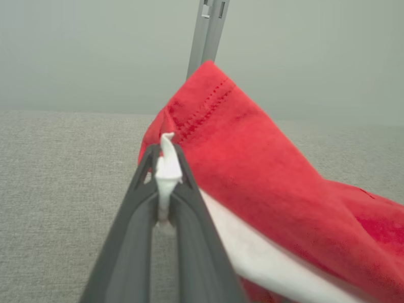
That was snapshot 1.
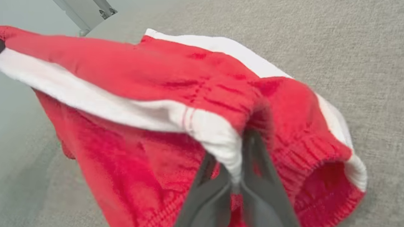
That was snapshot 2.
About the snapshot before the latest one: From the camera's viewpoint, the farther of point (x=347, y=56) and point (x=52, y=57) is point (x=347, y=56).
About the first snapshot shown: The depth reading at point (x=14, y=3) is 15.7 inches.
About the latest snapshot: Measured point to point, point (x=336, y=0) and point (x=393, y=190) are 6.6 inches apart.
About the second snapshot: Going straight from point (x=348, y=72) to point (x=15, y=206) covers 12.8 inches.
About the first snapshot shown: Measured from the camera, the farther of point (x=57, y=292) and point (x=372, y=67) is point (x=372, y=67).
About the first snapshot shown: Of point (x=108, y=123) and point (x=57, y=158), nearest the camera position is point (x=57, y=158).
